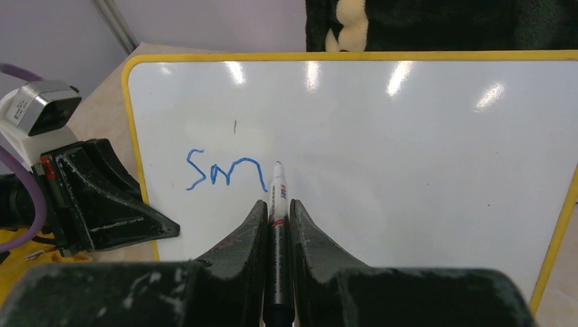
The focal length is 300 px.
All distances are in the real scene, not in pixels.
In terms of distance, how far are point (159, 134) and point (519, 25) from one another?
0.295 m

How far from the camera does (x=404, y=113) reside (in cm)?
20.4

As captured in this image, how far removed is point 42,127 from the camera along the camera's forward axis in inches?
10.01

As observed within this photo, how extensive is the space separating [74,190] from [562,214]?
1.257 ft

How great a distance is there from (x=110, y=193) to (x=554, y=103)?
34.5cm

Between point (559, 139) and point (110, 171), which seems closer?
point (559, 139)

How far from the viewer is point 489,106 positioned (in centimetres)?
18.8

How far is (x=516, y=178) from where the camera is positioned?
0.647ft

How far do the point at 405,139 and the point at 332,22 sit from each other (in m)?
0.174

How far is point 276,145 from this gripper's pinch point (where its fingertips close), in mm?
97

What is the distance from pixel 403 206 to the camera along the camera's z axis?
0.738ft

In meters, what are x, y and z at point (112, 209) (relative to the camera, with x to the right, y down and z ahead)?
(-0.166, 0.041, 0.276)

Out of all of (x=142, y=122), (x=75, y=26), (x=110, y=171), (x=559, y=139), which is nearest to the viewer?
(x=559, y=139)

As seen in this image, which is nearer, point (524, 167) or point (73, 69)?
point (524, 167)

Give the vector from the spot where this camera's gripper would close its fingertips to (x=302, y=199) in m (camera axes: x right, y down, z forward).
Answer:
(0.015, 0.008, 0.097)

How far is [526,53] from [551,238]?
5.06 inches

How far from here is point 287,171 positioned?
9.54 inches

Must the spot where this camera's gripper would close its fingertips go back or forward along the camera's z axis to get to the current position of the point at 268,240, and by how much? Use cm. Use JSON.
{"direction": "back", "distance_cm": 3.6}

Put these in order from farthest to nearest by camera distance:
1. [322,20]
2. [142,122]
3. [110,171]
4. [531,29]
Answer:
[322,20] → [110,171] → [142,122] → [531,29]

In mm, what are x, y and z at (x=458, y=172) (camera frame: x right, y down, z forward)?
(119, 5, 207)

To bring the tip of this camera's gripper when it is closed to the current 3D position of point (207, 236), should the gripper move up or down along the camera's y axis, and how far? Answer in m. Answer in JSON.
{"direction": "down", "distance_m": 0.050}

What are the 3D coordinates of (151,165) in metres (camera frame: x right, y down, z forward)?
(-0.129, 0.000, 0.275)

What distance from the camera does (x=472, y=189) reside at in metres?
0.208

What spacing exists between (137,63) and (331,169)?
0.184m

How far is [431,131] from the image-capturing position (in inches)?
7.99

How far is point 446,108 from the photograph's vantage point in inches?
7.71

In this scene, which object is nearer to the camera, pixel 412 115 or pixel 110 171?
pixel 412 115
